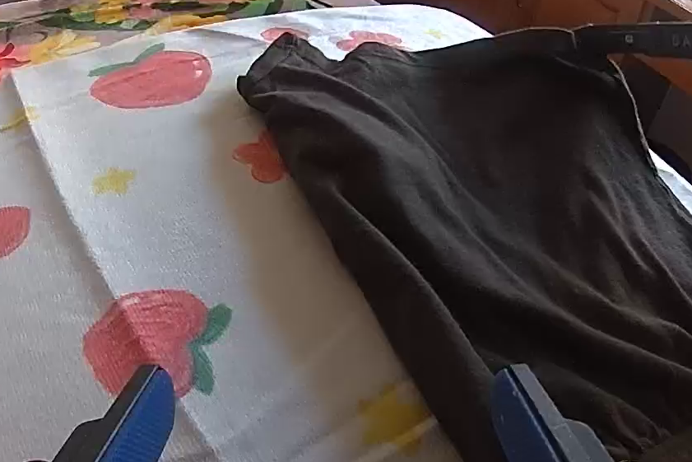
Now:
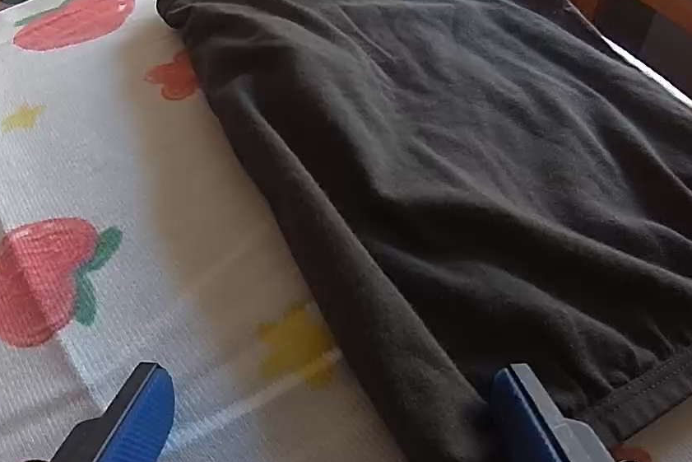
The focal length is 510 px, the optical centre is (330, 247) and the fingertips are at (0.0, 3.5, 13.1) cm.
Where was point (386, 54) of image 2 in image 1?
[452, 156]
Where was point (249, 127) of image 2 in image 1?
[342, 217]
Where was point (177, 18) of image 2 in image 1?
[260, 102]
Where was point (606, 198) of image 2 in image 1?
[633, 303]
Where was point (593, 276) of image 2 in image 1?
[622, 370]
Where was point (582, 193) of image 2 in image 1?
[614, 298]
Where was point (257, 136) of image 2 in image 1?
[351, 225]
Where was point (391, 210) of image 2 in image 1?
[465, 303]
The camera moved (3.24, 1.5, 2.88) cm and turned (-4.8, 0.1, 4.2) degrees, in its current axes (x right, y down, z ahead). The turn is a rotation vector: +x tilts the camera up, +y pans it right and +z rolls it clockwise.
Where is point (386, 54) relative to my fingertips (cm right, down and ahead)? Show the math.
In image 1: (452, 156)
Lens distortion: small
With the camera's turn undone = (452, 156) rotated by (4.8, -0.1, -4.2) degrees = (445, 102)
Disparity in x = 445 - 386 = 59 px
Pixels from centre = 445 - 330 = 115 px
Depth = (focal length * move right - pixels from centre * move ahead) / disparity = (510 * 3.24 - 115 * 2.88) / 59 = (1652.4 - 331.2) / 59 = 1321.2 / 59 = 22.4 cm
Right of the camera: about 2.6 cm
Down from the camera: about -8.9 cm
From the fingertips = (right, down, depth) - fingertips = (2.6, -8.9, 22.4) - (0.0, 3.5, 13.1) = (2.6, -12.4, 9.3) cm
Would the fingertips close on that exact spot? no
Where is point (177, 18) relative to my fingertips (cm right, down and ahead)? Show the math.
In image 1: (260, 102)
Lens distortion: too large to triangulate
Depth by eye: about 23.0 cm
Right of the camera: about -7.7 cm
Down from the camera: about -11.5 cm
From the fingertips = (right, down, depth) - fingertips = (-7.7, -11.5, 23.0) - (0.0, 3.5, 13.1) = (-7.7, -15.0, 9.9) cm
Would the fingertips close on that exact spot? no
